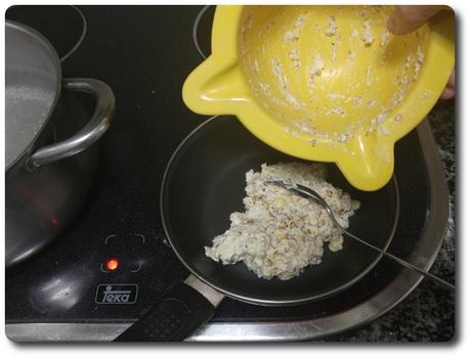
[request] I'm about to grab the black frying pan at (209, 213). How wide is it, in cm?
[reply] 19.4 centimeters
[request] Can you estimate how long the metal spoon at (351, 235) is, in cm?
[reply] 18.4 centimeters
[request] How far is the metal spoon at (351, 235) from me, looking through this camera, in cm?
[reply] 61.2 centimeters
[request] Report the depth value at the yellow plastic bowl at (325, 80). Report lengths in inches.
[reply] 24.2 inches
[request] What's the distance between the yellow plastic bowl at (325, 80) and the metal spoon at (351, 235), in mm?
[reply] 131 millimeters
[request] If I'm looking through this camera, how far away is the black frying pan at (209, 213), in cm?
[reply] 64.4 centimeters
